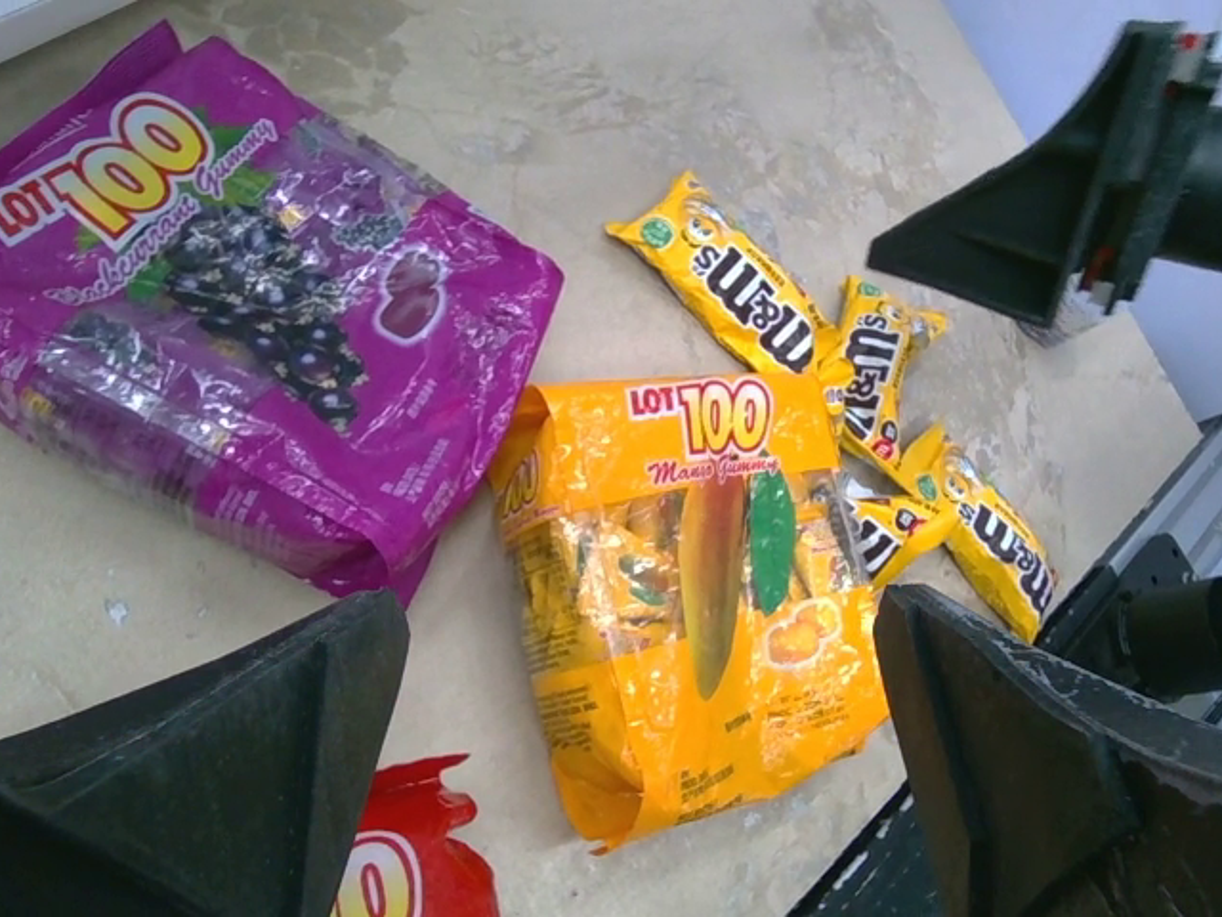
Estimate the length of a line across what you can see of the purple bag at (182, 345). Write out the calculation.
True span ≈ 13.8 cm
Edges: (100, 474), (328, 118)
Span in the image = sqrt((328 - 100)^2 + (474 - 118)^2) = 423 px
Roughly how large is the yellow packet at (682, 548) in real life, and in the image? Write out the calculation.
True span ≈ 15.5 cm
Edges: (644, 383), (742, 803)
Span in the image = sqrt((742 - 644)^2 + (803 - 383)^2) = 431 px
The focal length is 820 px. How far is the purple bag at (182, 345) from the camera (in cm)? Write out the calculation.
Distance = focal length * true span / span in the image = 820 * 13.8 / 423 = 26.8 cm
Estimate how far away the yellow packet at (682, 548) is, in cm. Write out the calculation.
Distance = focal length * true span / span in the image = 820 * 15.5 / 431 = 29.5 cm
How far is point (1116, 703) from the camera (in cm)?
9.0
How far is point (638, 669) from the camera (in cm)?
26.9
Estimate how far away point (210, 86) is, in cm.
26.0
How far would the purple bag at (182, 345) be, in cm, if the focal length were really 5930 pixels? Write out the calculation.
Distance = focal length * true span / span in the image = 5930 * 13.8 / 423 = 193.5 cm
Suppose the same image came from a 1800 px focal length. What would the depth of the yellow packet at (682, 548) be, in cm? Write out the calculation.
Distance = focal length * true span / span in the image = 1800 * 15.5 / 431 = 64.7 cm
